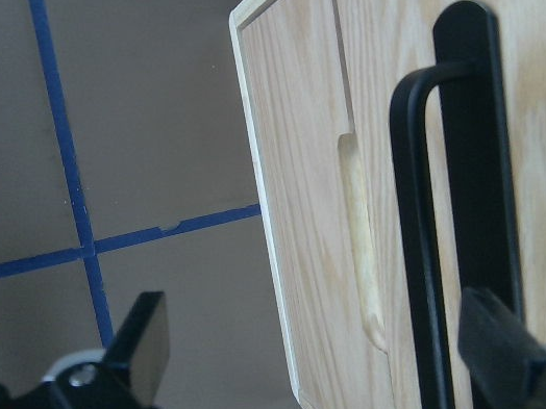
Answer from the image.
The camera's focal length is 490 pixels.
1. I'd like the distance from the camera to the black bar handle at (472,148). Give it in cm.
17.8 cm
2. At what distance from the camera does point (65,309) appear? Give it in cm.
36.7 cm
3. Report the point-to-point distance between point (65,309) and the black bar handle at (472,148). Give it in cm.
31.2 cm
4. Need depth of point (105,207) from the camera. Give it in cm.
37.1 cm
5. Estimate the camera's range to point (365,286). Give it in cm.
28.6 cm
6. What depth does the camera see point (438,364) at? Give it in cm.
16.9 cm
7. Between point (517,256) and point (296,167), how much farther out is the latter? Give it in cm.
16.2 cm
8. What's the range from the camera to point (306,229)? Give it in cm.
34.0 cm
